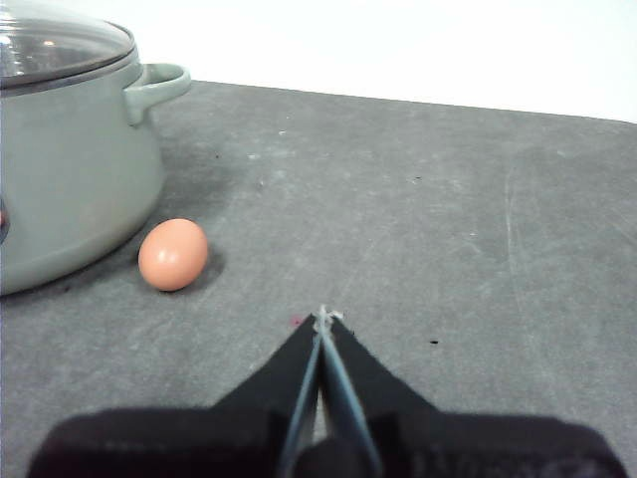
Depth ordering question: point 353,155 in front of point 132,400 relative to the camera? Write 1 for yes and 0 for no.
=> 0
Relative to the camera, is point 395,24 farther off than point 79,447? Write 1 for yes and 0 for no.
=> 1
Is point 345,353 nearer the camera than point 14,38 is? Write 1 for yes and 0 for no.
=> 1
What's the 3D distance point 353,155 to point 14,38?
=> About 0.338 m.
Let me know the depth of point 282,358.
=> I'd estimate 0.099 m.
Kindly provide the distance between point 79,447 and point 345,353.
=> It's about 0.061 m.
